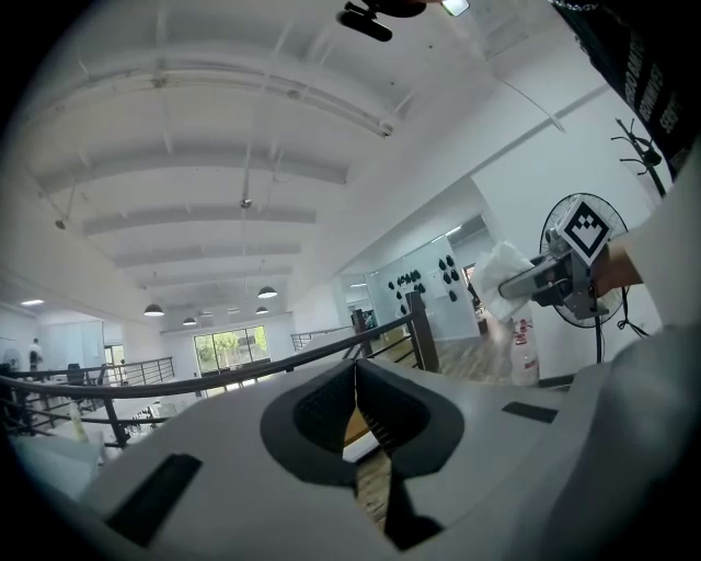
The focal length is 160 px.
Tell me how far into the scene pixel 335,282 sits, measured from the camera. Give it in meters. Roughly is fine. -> 4.19
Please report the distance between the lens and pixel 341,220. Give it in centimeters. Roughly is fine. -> 301
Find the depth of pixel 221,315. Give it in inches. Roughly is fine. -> 200
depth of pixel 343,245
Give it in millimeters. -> 3040
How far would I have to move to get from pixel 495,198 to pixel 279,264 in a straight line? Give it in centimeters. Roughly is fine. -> 561
